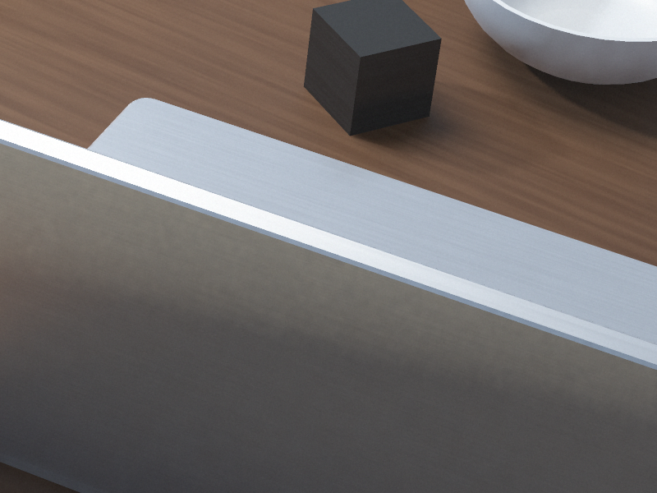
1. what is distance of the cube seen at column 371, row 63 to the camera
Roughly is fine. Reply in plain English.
It's roughly 43 inches from the lens.
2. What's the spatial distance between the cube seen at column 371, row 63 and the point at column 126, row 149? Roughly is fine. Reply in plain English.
About 5 inches apart.
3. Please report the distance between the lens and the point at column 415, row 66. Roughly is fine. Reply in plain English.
Approximately 43 inches.
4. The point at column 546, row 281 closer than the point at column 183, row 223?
no
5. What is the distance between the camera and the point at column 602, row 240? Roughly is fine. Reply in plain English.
Roughly 42 inches.
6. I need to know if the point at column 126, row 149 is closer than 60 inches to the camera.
yes
